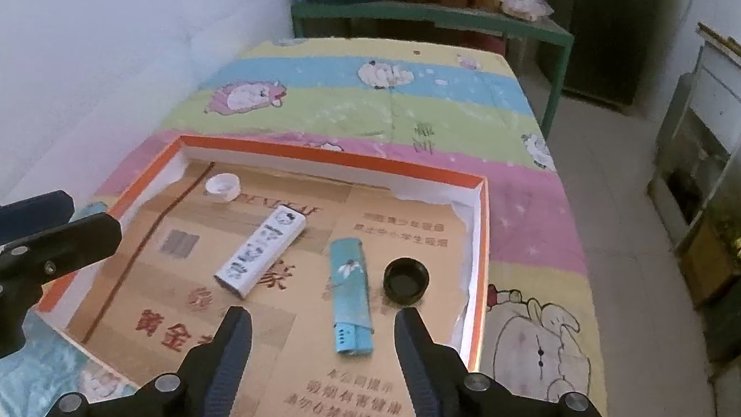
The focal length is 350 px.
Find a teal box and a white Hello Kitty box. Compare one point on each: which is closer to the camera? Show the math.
Teal box: at (350, 297), depth ~ 21.4 cm
White Hello Kitty box: at (260, 249), depth ~ 24.2 cm
Comparison: 21.4 < 24.2
Closer to the camera: teal box
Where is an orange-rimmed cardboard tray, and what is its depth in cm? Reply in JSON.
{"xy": [480, 256], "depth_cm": 21.9}
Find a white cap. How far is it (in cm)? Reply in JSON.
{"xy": [222, 187], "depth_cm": 30.0}
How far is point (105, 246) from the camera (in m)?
0.123
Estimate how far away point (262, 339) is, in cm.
21.2
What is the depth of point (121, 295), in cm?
23.9
